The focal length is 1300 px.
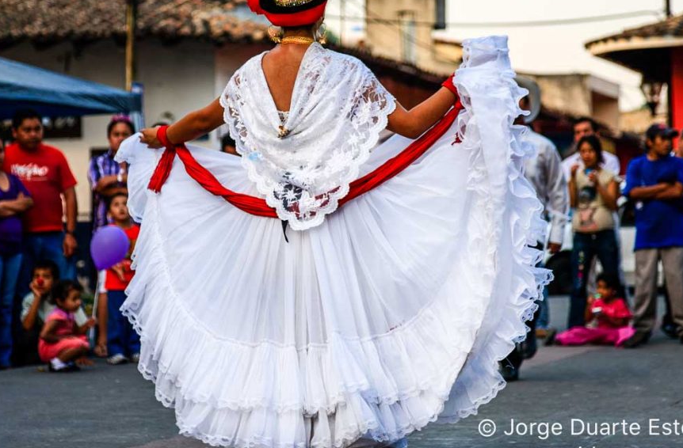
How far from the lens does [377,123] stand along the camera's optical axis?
5.36 metres

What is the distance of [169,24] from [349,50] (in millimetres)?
3896

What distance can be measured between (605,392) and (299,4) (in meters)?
4.16

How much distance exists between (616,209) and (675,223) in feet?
2.06

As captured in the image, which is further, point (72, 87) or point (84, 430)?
point (72, 87)

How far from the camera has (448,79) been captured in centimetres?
545

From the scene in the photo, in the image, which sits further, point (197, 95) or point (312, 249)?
point (197, 95)

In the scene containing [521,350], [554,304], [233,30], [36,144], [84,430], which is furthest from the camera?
[233,30]

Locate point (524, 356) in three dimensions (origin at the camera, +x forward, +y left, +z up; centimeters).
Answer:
(987, -139, -101)

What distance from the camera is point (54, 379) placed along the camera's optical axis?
987 centimetres

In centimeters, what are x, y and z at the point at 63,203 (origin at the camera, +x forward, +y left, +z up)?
(1331, 285, 21)

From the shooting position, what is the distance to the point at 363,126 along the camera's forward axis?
17.6 ft

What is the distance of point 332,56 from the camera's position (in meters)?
5.38

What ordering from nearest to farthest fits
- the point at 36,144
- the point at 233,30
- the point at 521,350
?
the point at 521,350 < the point at 36,144 < the point at 233,30

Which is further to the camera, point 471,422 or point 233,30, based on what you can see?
point 233,30

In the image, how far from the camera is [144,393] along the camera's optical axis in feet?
29.3

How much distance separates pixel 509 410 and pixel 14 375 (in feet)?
14.3

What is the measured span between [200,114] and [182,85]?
22996 mm

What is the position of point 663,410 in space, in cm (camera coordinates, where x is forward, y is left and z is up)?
(749, -186, -108)

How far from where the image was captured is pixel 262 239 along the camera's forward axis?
542cm

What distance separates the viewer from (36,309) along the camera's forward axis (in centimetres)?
1077

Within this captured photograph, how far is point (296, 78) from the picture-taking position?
210 inches

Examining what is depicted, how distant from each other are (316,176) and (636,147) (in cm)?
5035
